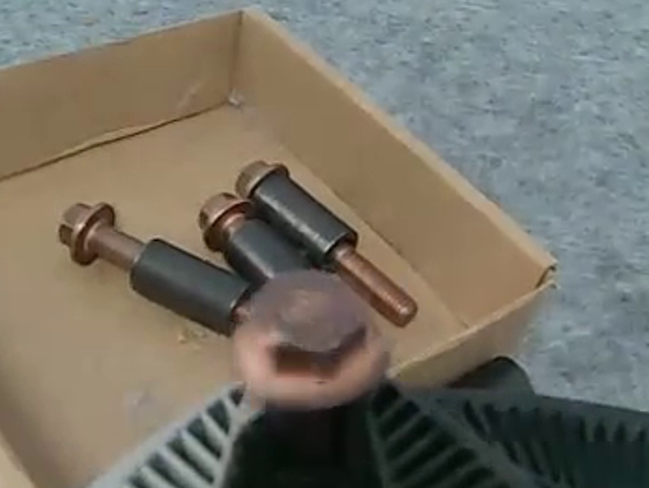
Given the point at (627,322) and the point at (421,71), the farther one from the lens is the point at (421,71).
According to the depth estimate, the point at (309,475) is 122 mm from the camera.
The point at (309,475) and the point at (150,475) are 28 mm apart.
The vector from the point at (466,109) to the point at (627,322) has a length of 133 mm.
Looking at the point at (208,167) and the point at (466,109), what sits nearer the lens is the point at (208,167).
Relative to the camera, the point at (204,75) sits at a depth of 336 mm.
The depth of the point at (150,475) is 103 mm.
